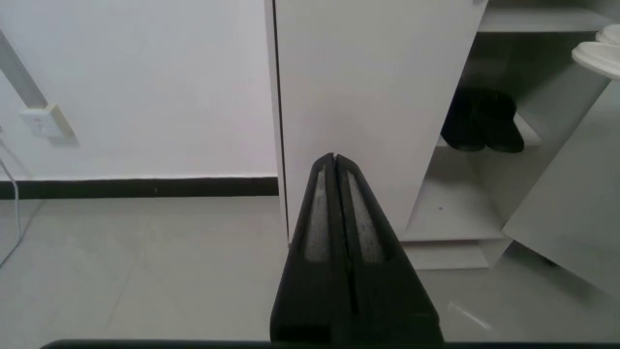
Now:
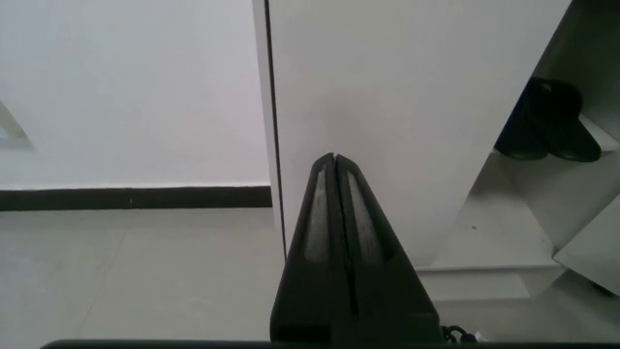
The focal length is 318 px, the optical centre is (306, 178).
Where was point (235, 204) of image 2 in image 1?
[245, 192]
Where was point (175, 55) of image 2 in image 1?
[201, 71]
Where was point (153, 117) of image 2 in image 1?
[180, 120]
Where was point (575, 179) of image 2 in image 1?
[516, 168]
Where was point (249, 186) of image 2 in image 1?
[258, 177]
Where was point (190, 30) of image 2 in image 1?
[213, 51]
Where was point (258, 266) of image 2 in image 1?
[265, 242]
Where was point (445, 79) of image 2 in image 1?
[398, 96]
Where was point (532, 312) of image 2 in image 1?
[489, 277]
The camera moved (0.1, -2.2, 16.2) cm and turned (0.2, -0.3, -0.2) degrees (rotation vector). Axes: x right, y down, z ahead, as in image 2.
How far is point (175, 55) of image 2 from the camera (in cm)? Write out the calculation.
In image 1: (201, 71)
Lens distortion: small
Without the rotation = (201, 71) rotated by (-0.2, 0.3, 0.2) degrees = (203, 72)
Shift in x = 203 - 175 = 28 px
Pixels from centre = 203 - 306 = -103 px
Depth = (focal length · move right - pixels from centre · move ahead) / shift = (318 · 0.1 - (-103) · 16.2) / 28 = (31.8 - (-1668.6)) / 28 = 1700.4 / 28 = 60.7 cm
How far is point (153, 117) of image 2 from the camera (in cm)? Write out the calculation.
In image 1: (180, 120)
Lens distortion: small
Without the rotation = (180, 120) rotated by (-0.2, 0.3, 0.2) degrees = (182, 121)
Shift in x = 182 - 153 = 29 px
Pixels from centre = 182 - 306 = -124 px
Depth = (focal length · move right - pixels from centre · move ahead) / shift = (318 · 0.1 - (-124) · 16.2) / 29 = (31.8 - (-2008.8)) / 29 = 2040.6 / 29 = 70.4 cm
